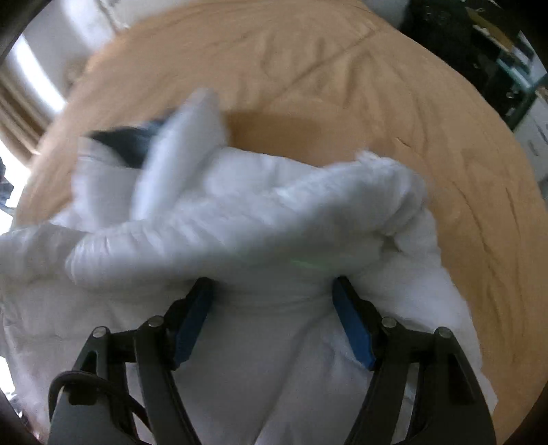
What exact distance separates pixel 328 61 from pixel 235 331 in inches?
16.24

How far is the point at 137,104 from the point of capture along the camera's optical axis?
0.301 metres

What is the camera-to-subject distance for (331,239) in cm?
11.5

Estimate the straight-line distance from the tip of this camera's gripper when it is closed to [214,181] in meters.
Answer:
0.095

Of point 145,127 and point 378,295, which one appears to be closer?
point 378,295

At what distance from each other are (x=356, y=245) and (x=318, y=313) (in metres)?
0.048

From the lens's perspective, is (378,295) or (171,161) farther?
(171,161)

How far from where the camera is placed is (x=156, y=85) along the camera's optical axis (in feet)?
1.044

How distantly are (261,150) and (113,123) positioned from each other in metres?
0.332

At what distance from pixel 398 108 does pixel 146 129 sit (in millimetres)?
337

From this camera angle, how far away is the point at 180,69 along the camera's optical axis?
12.93 inches

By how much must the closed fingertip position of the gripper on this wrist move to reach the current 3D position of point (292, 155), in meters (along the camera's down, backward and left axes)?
(-0.108, -0.075, -0.022)

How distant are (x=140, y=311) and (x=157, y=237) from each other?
52 mm

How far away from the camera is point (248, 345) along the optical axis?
110mm

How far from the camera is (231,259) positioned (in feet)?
0.353

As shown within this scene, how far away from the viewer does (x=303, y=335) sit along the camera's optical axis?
0.116 metres

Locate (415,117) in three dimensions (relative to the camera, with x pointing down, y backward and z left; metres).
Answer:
(-0.156, -0.216, -0.205)

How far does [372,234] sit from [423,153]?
6.53 inches

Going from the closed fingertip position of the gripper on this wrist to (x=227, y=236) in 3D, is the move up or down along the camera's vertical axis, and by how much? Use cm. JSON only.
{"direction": "up", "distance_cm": 3.2}

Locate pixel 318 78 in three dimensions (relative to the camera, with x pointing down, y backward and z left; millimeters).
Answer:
(-224, -256, -73)

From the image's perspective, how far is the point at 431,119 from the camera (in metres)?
0.214

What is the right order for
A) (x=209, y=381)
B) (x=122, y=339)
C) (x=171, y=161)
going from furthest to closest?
(x=171, y=161) > (x=209, y=381) > (x=122, y=339)

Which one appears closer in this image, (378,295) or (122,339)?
(122,339)

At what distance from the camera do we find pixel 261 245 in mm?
107

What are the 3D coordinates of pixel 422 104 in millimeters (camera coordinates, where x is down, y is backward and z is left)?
(-194, -227, -241)

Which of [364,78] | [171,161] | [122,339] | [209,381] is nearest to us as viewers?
[122,339]

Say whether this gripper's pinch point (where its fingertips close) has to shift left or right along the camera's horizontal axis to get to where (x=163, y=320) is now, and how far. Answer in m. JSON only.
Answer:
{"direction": "left", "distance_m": 0.045}
